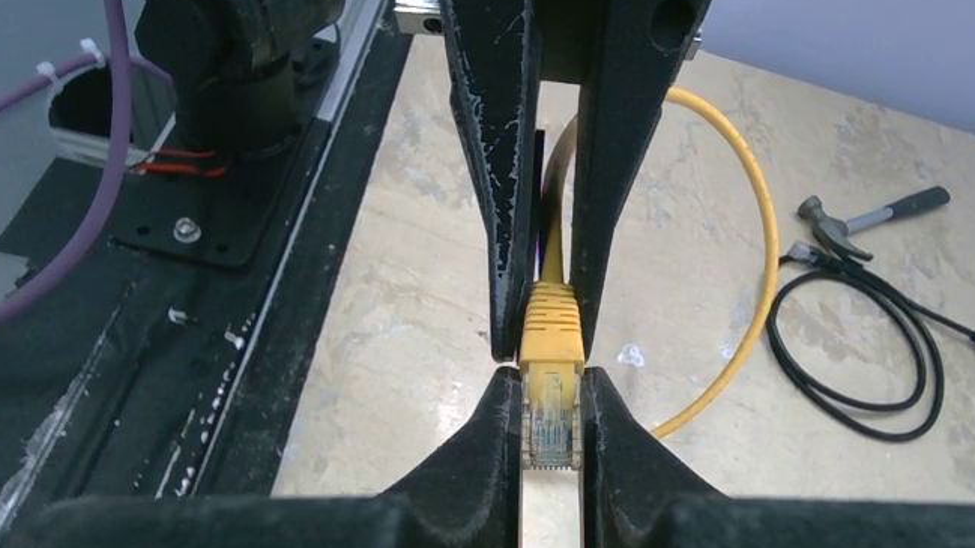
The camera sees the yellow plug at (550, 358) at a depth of 13.3 centimetres.
